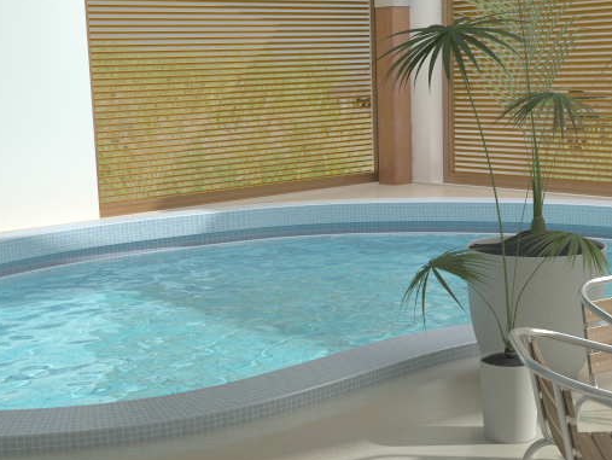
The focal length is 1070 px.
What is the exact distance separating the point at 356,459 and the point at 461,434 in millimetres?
511

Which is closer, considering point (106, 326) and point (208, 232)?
point (106, 326)

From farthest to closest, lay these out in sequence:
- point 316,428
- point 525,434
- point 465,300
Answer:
point 465,300, point 316,428, point 525,434

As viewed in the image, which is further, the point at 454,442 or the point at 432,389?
the point at 432,389

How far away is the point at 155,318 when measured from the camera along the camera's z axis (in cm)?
783

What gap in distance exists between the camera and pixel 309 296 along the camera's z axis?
8.38 meters

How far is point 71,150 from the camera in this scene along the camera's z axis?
35.8 ft

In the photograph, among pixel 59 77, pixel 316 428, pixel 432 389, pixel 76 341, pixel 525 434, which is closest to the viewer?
pixel 525 434

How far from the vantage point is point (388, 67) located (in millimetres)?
13310

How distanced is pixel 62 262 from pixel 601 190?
5.82 meters

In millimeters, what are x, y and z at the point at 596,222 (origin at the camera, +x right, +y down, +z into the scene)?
(2865, -70, 10507)

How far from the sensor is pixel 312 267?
9.58 m

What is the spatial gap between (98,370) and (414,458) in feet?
9.50

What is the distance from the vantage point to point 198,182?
61.6 feet

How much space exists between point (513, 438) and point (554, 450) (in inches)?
6.8

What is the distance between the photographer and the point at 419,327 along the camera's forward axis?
7269 mm

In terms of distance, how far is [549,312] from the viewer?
4834 mm

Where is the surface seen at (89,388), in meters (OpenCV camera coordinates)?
(-1.24, 0.91, 6.15)

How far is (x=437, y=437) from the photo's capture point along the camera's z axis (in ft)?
14.4

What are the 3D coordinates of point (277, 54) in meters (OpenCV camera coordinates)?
(-0.35, -2.12, 13.05)

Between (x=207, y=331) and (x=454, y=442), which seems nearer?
(x=454, y=442)

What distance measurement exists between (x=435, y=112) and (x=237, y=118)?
5.97 metres

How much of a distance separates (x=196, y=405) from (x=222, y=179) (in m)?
14.2
